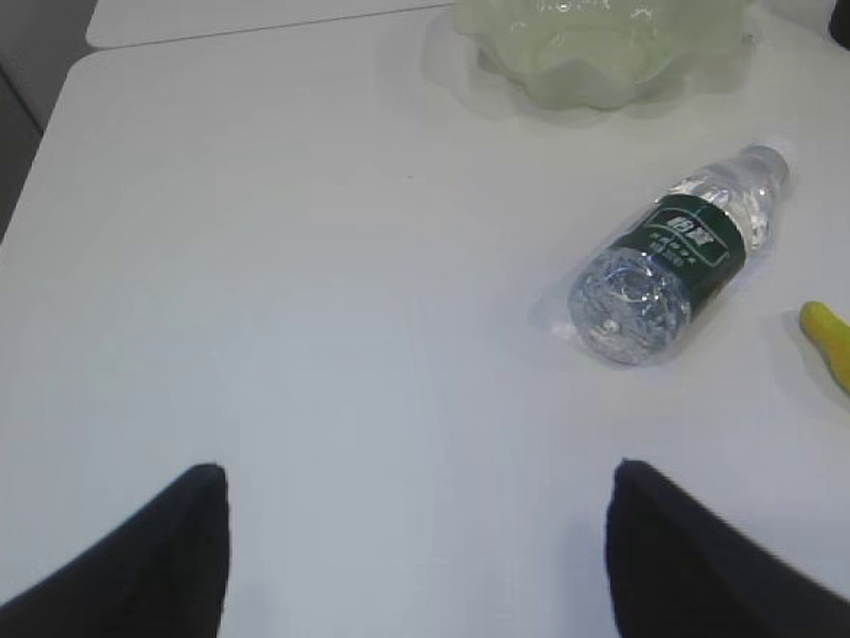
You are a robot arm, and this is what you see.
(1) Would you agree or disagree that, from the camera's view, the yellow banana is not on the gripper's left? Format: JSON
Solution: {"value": "agree"}
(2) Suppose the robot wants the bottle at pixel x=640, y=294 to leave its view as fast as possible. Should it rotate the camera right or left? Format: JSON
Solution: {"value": "left"}
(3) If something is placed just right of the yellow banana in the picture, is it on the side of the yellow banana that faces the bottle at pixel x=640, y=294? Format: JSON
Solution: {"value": "no"}
